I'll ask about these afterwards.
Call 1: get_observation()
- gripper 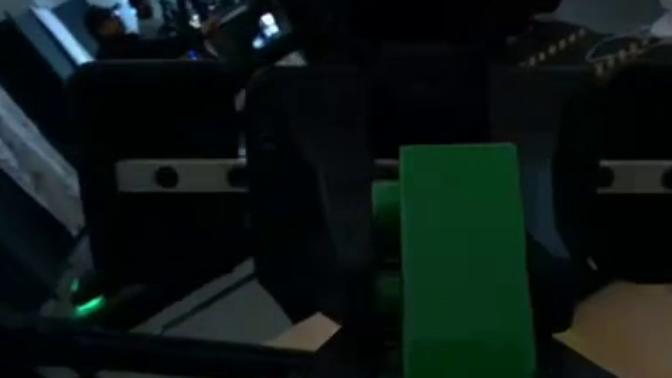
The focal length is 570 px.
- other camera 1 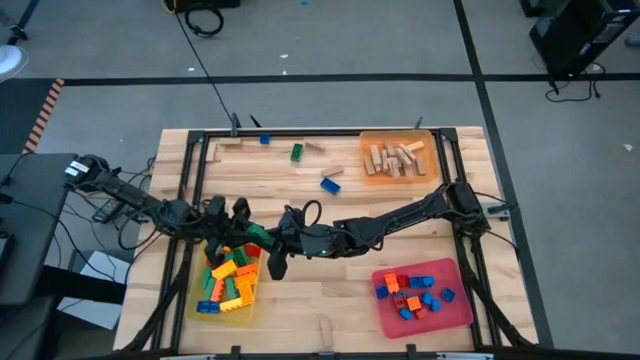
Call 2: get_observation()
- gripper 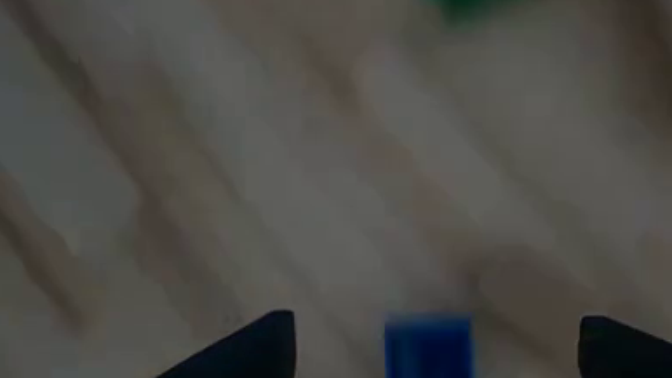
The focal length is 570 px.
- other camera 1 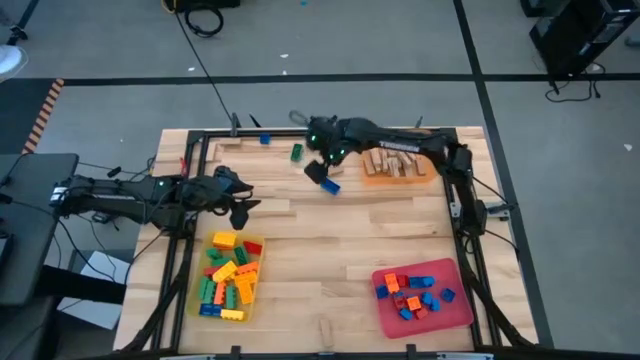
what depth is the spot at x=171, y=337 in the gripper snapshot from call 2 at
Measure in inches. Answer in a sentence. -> The range from the camera to the spot at x=171, y=337 in the gripper snapshot from call 2 is 10 inches.
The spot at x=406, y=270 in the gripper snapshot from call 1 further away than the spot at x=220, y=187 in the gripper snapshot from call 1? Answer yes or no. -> No
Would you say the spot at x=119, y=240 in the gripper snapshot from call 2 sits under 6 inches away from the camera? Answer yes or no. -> No
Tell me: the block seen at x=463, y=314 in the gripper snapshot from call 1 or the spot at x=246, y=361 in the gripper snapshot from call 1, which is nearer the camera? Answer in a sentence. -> Weighing the block seen at x=463, y=314 in the gripper snapshot from call 1 against the spot at x=246, y=361 in the gripper snapshot from call 1 for camera distance, the nearer is the block seen at x=463, y=314 in the gripper snapshot from call 1.
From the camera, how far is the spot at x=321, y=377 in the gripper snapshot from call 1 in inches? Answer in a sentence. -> The scene depth at the spot at x=321, y=377 in the gripper snapshot from call 1 is 3 inches.
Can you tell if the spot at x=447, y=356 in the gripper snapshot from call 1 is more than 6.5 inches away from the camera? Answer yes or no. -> No
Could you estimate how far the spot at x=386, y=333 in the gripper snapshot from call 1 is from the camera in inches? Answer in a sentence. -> The camera sees the spot at x=386, y=333 in the gripper snapshot from call 1 at a depth of 4 inches.
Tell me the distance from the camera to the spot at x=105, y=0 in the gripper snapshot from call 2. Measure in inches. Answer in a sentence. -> Along the camera's viewing axis, the spot at x=105, y=0 in the gripper snapshot from call 2 is 11 inches out.
